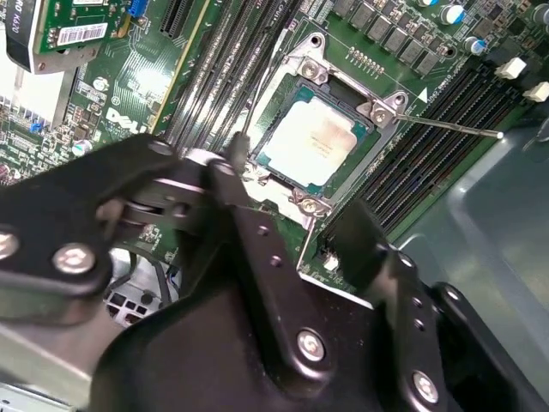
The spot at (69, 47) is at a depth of 14 cm.
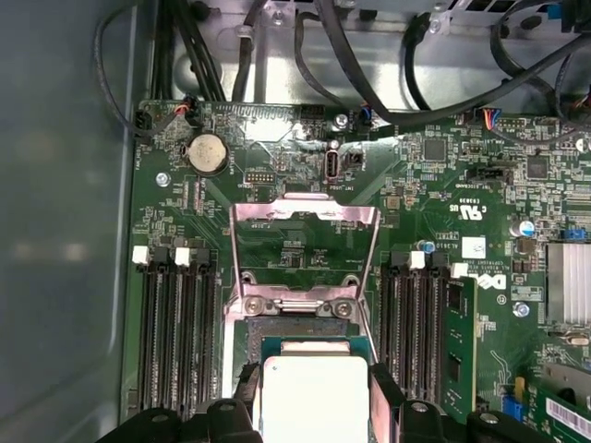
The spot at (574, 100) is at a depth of 21 cm.
